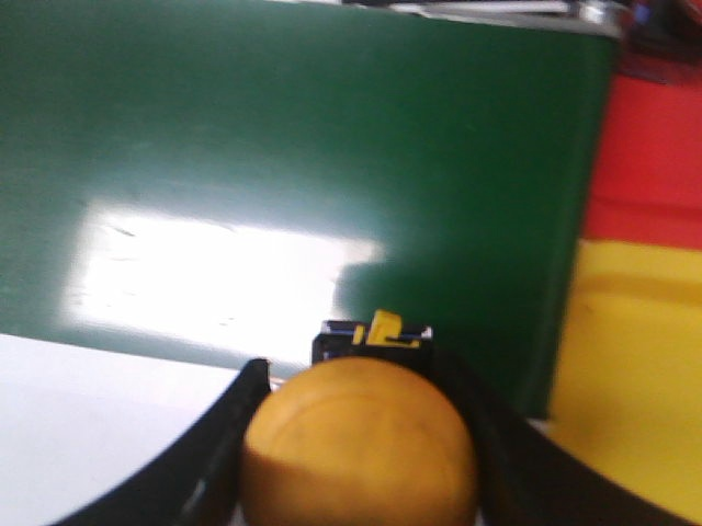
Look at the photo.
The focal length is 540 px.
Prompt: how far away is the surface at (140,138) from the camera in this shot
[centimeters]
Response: 21.9

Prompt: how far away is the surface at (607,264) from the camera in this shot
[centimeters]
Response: 24.2

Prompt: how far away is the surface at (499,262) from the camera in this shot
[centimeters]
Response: 20.4

